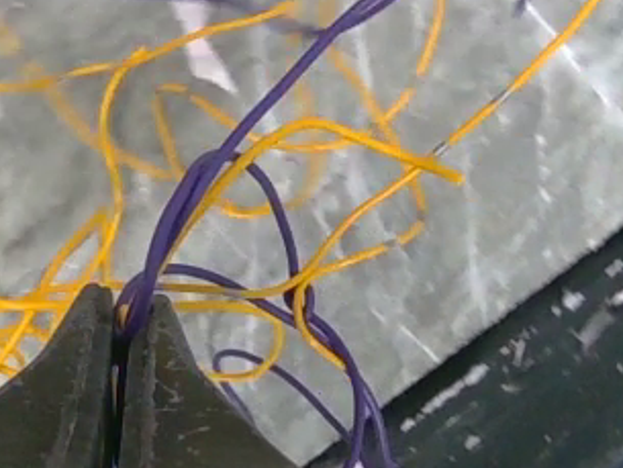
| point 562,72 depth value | 26.4 centimeters |
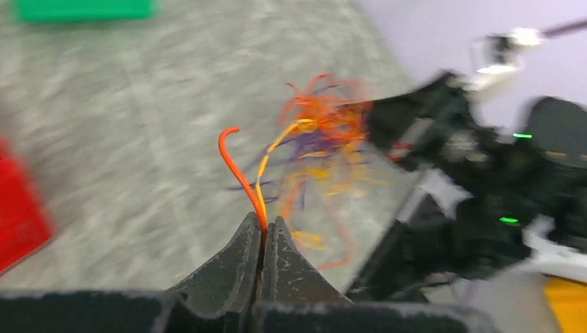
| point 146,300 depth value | 3.3 centimeters |
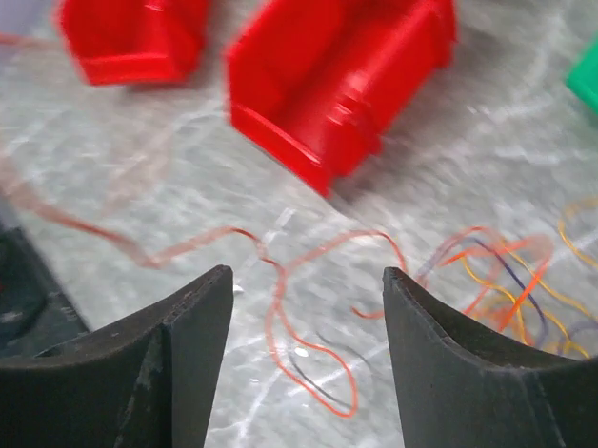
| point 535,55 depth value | 29.9 centimeters |
